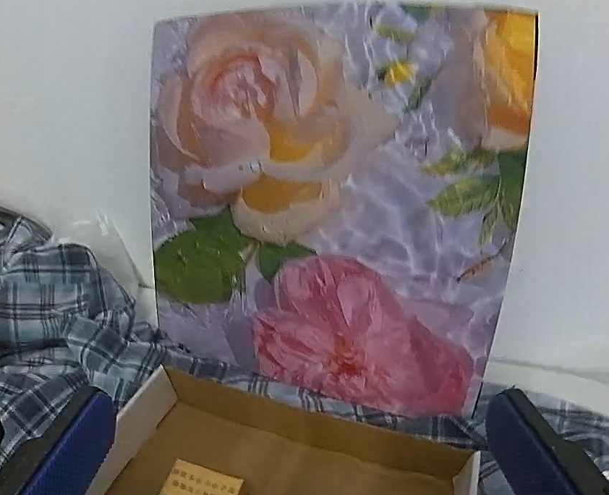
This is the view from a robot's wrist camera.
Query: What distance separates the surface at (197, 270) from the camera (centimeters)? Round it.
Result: Approx. 37 cm
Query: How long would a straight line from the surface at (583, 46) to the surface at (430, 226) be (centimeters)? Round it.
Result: Approx. 17 cm
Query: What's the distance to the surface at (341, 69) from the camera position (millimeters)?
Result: Approx. 278 mm
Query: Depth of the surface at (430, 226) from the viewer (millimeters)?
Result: Approx. 281 mm
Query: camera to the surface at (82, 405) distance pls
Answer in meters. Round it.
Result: Approx. 0.09 m
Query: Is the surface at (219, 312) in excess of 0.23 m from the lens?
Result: Yes
